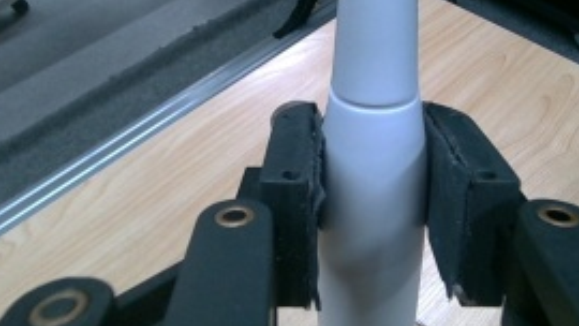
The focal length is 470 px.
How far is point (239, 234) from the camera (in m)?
0.067
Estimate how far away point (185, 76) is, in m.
1.419
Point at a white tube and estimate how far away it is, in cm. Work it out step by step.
Position in the image: (369, 239)
Opposite edges: (327, 114), (421, 117)
Size in the image = sqrt((421 - 327)^2 + (117 - 114)^2) = 94 px
True size ≈ 1.8 cm
Depth = focal length * true size / size in the image = 470 * 1.8 / 94 = 9.0 cm
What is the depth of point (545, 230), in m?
0.067
